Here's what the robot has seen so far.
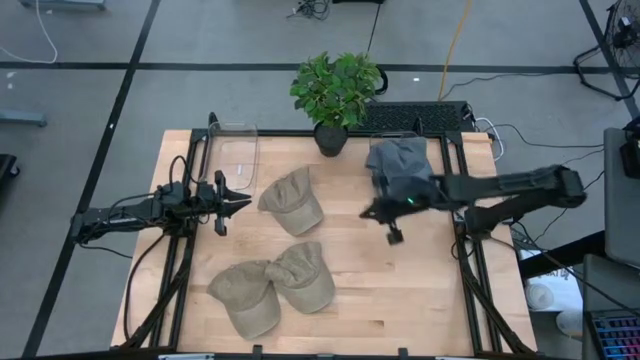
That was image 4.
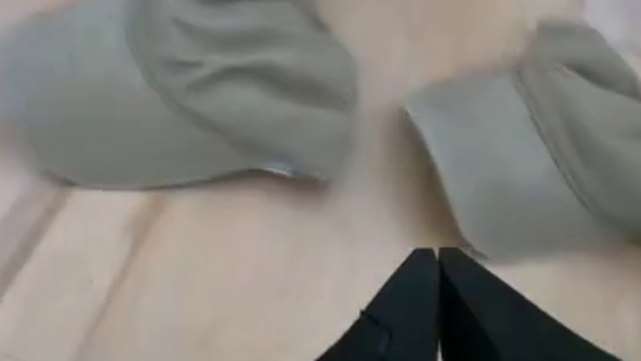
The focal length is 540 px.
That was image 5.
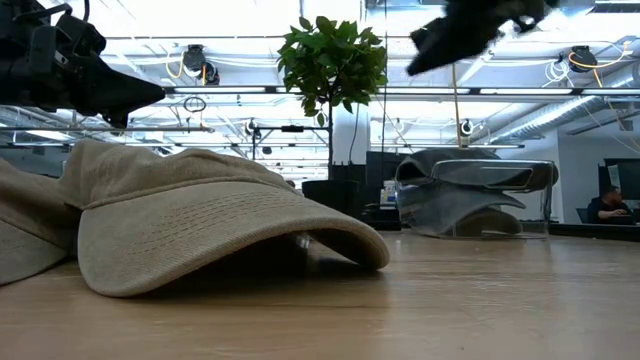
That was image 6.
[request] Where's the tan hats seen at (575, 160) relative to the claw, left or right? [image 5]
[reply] Right
